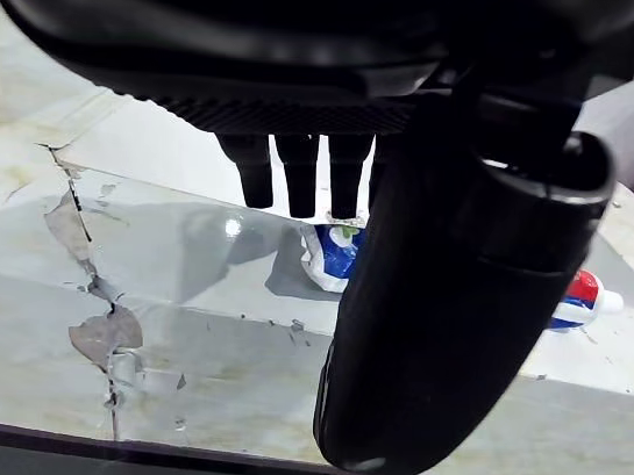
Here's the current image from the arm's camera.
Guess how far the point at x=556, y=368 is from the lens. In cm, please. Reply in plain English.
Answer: Along the camera's viewing axis, the point at x=556, y=368 is 17.3 cm out.
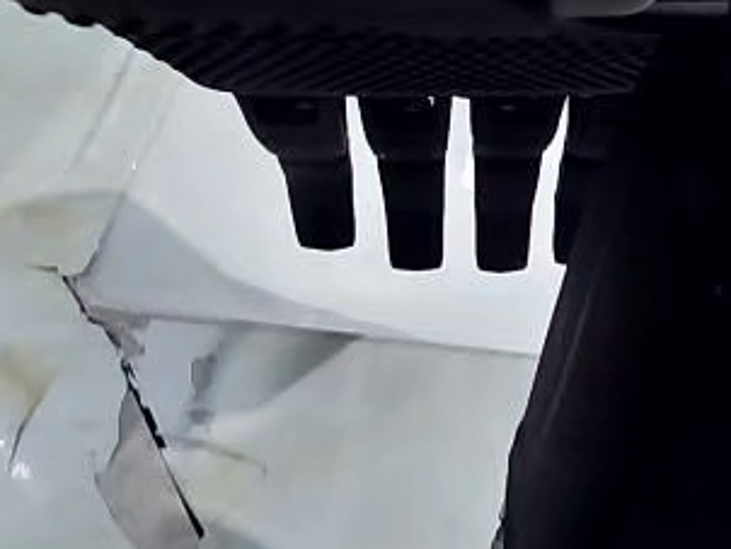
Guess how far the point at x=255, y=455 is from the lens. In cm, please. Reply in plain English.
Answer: Along the camera's viewing axis, the point at x=255, y=455 is 17.1 cm out.
